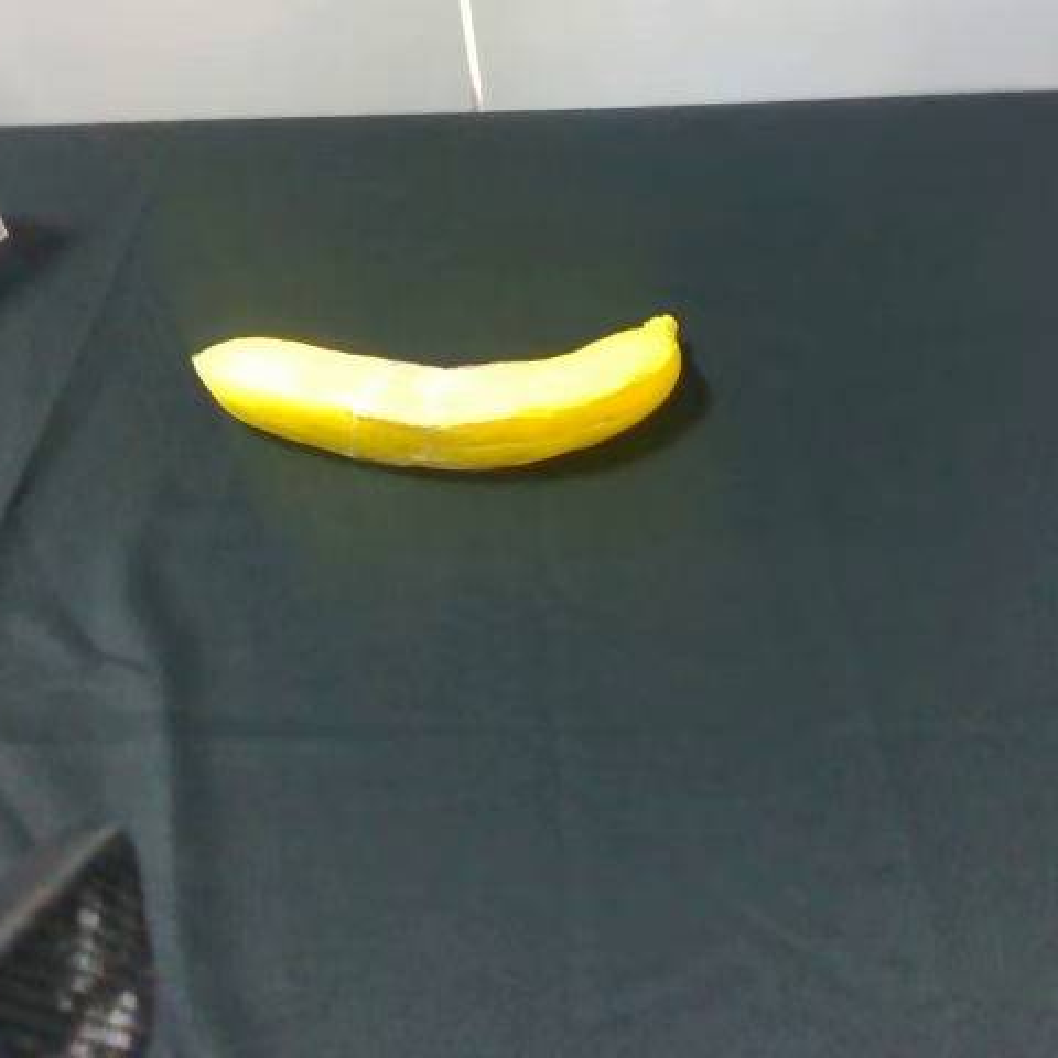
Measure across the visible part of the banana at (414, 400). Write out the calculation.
True size ≈ 16.9 cm
Edges: (228, 410), (672, 387)
Size in pixels = √((672 - 228)² + (410 - 387)²) = 445 px
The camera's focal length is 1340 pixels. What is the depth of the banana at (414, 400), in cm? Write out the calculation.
Distance = focal length × true size / size in pixels = 1340 × 16.9 / 445 = 50.9 cm
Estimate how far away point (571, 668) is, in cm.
44.4
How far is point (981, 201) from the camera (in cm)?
61.2
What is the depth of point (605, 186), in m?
0.630
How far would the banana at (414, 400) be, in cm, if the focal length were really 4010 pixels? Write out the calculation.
Distance = focal length × true size / size in pixels = 4010 × 16.9 / 445 = 152.3 cm
